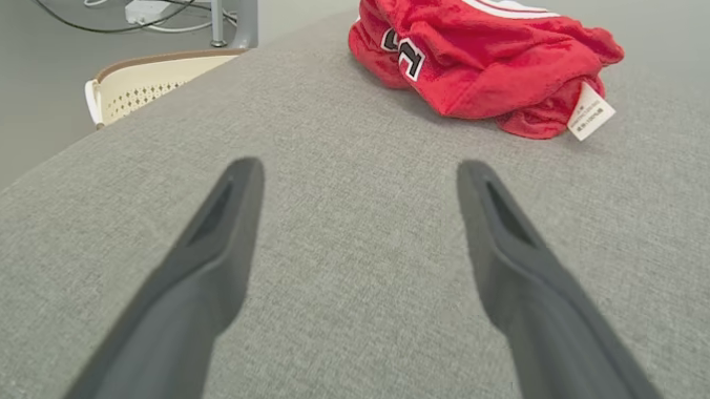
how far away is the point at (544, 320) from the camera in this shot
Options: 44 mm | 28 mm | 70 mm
70 mm
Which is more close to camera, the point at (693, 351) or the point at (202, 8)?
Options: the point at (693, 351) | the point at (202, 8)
the point at (693, 351)
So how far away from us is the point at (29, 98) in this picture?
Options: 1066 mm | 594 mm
1066 mm
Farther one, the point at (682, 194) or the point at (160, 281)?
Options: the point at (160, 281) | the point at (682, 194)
the point at (682, 194)
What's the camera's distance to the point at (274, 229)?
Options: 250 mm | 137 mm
250 mm
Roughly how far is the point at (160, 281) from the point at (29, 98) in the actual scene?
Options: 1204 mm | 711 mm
1204 mm
